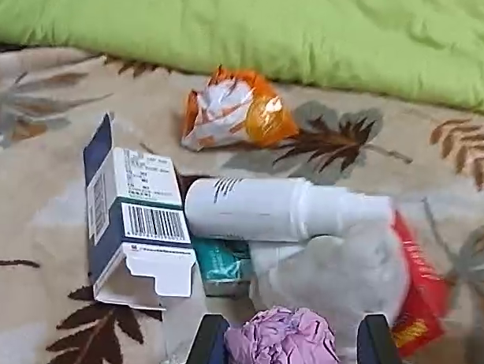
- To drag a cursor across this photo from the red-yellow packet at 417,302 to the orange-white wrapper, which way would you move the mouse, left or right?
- Left
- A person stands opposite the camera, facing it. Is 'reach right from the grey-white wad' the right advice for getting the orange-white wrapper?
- Yes
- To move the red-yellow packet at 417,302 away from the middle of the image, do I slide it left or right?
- Right
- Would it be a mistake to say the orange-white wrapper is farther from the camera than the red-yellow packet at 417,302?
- No
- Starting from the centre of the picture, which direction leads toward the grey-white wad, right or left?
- Right
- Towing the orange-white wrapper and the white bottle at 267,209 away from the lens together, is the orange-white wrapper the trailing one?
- No
